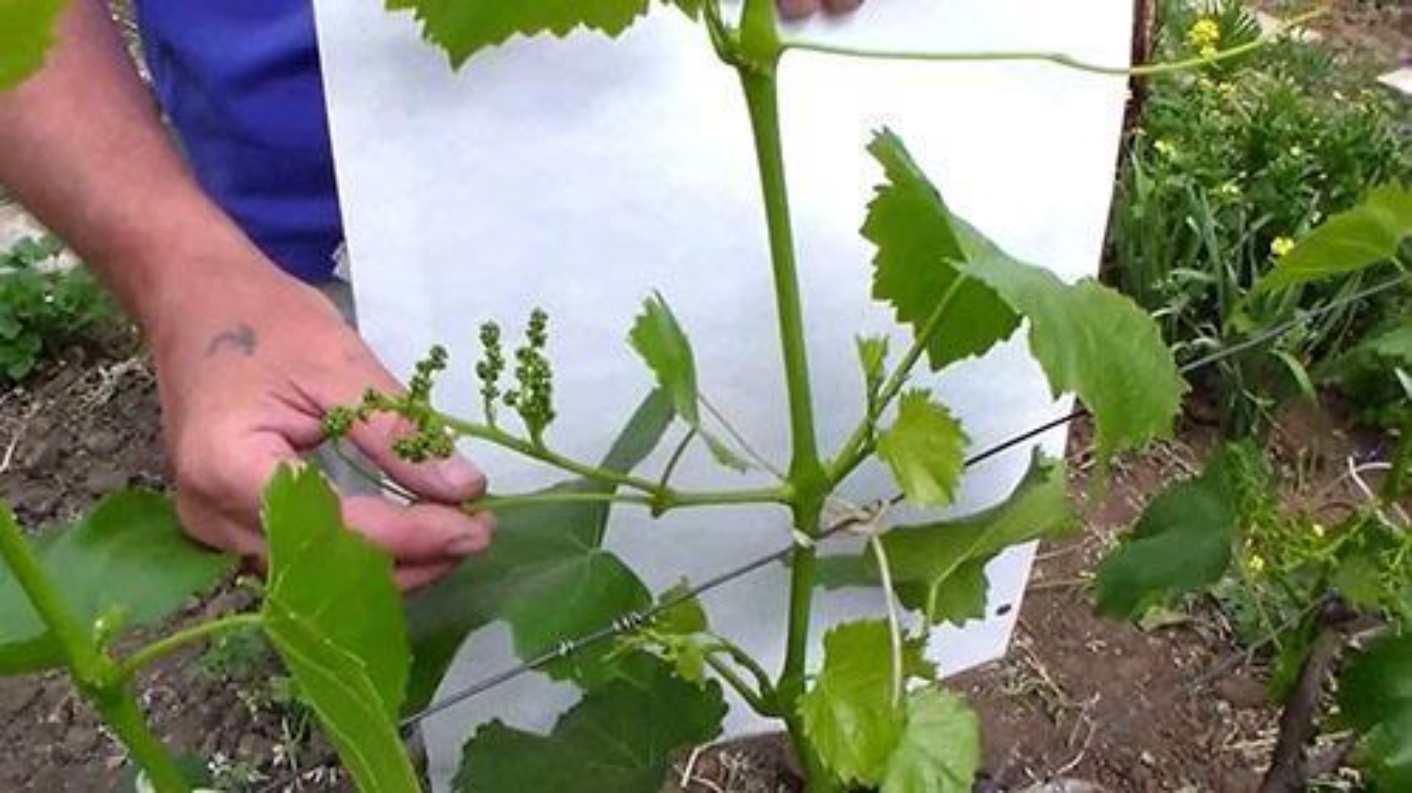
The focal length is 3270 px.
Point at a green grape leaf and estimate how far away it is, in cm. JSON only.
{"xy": [1009, 292], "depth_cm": 114.4}
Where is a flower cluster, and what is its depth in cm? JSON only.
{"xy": [535, 379], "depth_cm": 120.3}
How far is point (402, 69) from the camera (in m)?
1.33
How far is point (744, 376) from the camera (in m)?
1.46
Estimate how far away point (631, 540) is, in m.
1.51
